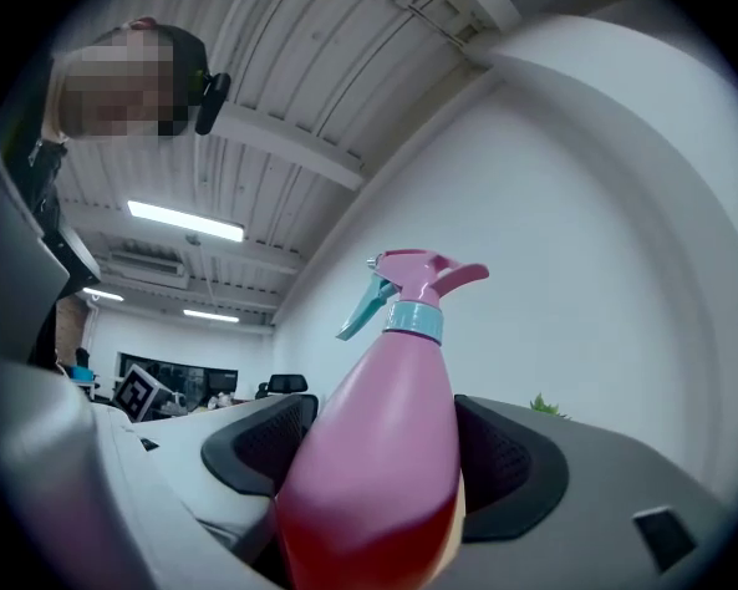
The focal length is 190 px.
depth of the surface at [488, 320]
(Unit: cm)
90 centimetres.

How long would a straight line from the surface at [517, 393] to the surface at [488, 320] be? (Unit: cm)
Estimated: 40 centimetres.

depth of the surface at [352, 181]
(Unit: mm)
2128 millimetres.

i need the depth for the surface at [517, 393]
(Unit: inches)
Depth: 27 inches.

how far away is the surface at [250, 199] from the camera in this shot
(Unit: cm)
Approximately 261 centimetres.

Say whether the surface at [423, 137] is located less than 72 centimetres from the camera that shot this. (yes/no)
No

